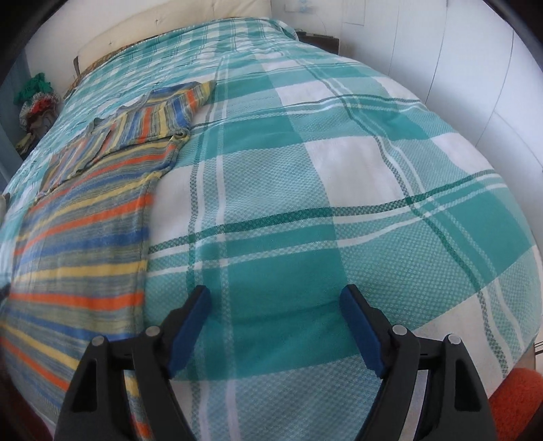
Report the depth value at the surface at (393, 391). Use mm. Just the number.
42
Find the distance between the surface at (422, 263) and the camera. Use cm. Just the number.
11
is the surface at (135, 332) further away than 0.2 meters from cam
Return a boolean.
false
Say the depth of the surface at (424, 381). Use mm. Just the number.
72
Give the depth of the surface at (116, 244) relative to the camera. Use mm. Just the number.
127
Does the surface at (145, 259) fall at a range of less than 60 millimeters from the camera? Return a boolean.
false
